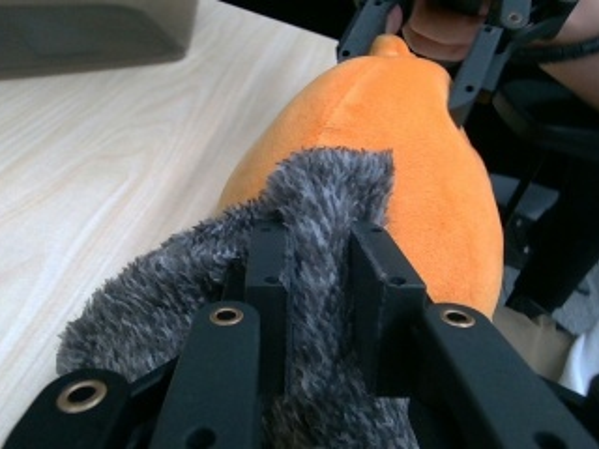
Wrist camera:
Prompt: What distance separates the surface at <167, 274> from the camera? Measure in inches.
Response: I'd say 3.9 in.

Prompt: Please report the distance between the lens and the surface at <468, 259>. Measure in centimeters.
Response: Looks like 12.7 cm.

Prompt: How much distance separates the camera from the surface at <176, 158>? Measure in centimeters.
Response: Roughly 26.4 cm from the viewpoint.

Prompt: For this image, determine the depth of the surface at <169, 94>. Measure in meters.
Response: Around 0.314 m.

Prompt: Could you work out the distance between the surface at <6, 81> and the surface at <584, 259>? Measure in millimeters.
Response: About 580 mm.

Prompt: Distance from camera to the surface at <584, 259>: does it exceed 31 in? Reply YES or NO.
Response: NO

